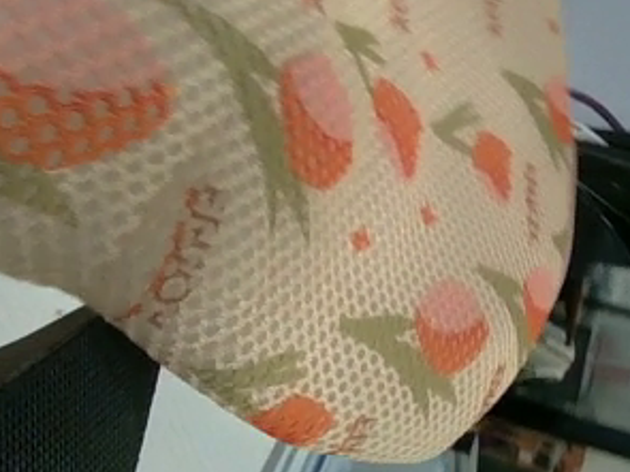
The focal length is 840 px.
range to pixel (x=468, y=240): 7.7 inches
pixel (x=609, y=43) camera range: 32.5 inches
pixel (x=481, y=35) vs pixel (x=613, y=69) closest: pixel (x=481, y=35)
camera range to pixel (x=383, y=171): 6.5 inches
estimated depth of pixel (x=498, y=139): 8.5 inches
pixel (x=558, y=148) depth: 9.6 inches
